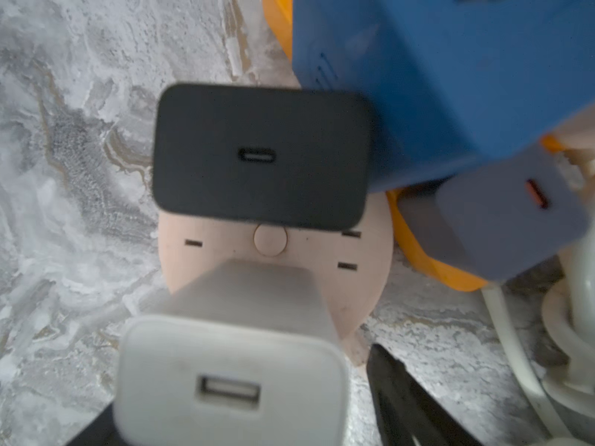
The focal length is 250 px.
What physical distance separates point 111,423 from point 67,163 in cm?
13.8

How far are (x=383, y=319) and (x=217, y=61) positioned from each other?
0.518 ft

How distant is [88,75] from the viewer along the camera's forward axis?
0.131 m

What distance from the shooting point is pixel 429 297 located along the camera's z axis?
0.139 metres

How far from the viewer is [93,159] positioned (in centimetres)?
13.2

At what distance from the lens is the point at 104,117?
13.2 centimetres

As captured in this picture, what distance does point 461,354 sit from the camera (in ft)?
0.460

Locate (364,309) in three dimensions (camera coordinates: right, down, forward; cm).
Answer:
(2.6, 3.2, 10.3)

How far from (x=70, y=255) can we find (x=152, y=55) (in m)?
0.116

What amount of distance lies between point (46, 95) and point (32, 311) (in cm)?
11.8

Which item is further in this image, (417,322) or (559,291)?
(417,322)

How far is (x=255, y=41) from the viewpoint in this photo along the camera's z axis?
132mm

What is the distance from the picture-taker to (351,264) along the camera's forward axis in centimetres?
10.2

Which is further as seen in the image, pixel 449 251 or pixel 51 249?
pixel 51 249

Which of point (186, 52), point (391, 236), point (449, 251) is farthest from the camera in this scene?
point (186, 52)

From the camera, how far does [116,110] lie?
0.132 metres

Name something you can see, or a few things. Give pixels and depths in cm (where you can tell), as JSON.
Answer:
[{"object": "blue cube strip", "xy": [469, 77], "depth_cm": 4.3}, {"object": "round pink socket", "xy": [276, 246]}, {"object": "white plug", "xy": [230, 385]}, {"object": "grey-blue plug", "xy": [508, 216], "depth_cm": 6.7}, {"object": "black plug", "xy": [260, 154], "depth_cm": 5.5}]

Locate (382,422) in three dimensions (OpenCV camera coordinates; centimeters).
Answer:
(2.8, 6.3, 8.8)
